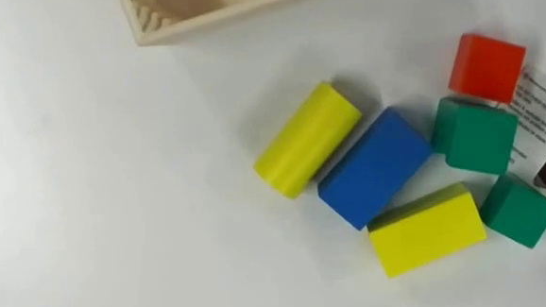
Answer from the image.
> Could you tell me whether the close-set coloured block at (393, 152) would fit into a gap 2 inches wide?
Yes.
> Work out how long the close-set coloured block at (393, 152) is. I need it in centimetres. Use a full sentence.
The object referred to as the close-set coloured block at (393, 152) is roughly 6.0 centimetres long.
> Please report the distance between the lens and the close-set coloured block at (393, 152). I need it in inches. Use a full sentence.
The close-set coloured block at (393, 152) lies at roughly 14.2 inches from the camera.
